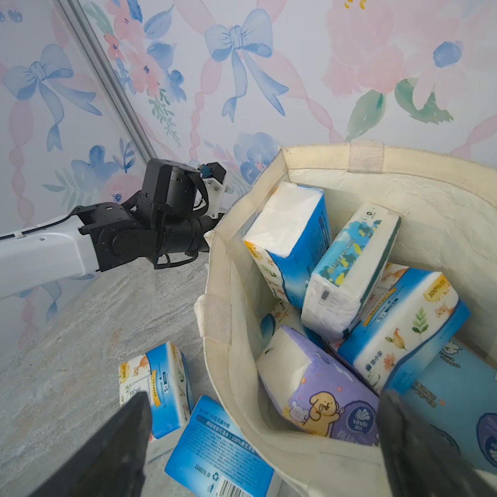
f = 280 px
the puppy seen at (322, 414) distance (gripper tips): 16 centimeters
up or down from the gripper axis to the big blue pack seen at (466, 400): down
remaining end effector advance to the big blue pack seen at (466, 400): 14 centimeters
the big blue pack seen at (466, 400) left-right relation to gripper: right
